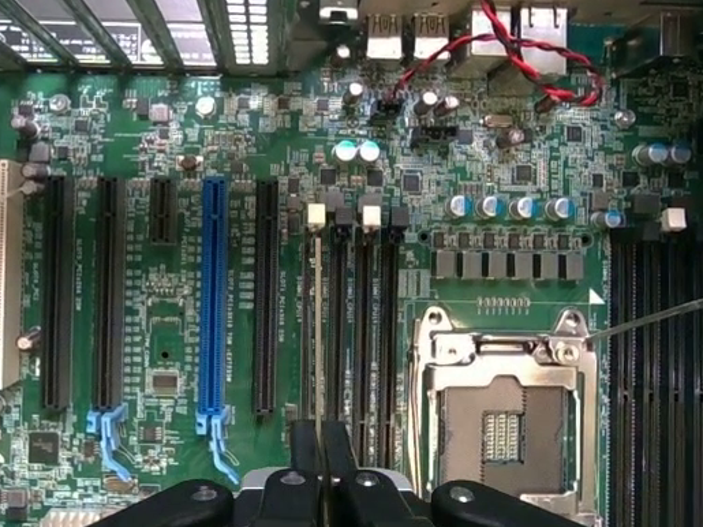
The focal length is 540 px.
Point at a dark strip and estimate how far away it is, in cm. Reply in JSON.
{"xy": [56, 332], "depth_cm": 20.7}
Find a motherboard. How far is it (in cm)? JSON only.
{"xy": [160, 249], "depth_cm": 21.7}
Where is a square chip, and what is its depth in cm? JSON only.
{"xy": [41, 441], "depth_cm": 21.3}
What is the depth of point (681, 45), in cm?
19.6
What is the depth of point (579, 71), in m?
0.221
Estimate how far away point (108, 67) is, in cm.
21.4
